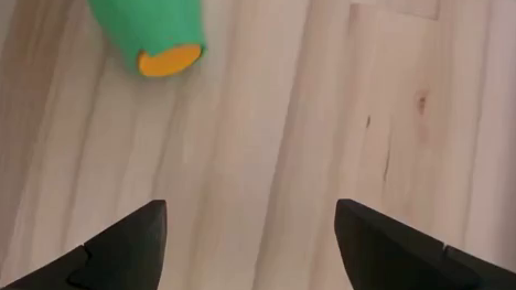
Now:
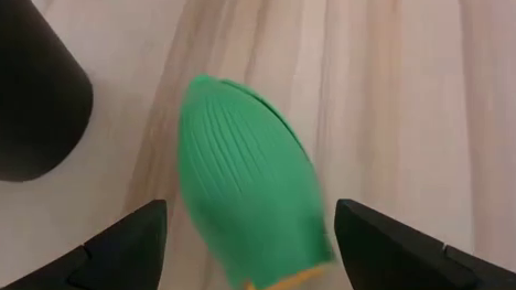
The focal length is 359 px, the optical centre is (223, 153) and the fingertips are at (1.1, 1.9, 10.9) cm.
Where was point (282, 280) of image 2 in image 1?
[167, 50]
